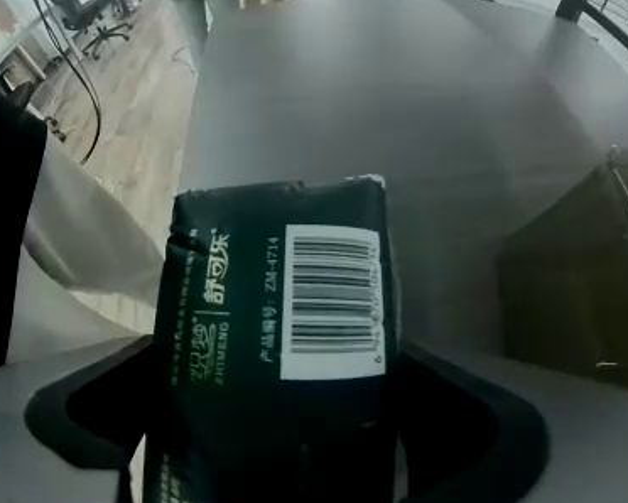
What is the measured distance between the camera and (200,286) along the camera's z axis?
0.093m

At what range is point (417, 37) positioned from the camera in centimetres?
26.7

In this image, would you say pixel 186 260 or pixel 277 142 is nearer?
pixel 186 260

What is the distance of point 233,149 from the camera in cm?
20.4

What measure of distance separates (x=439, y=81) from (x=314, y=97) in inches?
5.54

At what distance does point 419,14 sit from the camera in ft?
0.968

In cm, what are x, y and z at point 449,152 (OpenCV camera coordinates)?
(11.9, -8.1, 20.3)

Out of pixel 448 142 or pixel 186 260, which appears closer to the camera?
pixel 186 260

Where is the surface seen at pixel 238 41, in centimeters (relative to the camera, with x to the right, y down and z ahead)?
(-9.3, -28.2, 26.7)

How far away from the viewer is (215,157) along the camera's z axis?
200mm

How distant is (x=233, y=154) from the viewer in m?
0.202

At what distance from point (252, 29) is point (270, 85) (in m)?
0.151

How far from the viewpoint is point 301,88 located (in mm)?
230

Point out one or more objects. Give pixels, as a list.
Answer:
- dark packet [276,351]

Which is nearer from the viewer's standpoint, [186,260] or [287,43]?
[186,260]

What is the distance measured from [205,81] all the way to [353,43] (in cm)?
19.0

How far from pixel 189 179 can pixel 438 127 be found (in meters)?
0.226

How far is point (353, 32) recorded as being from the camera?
27.0 cm
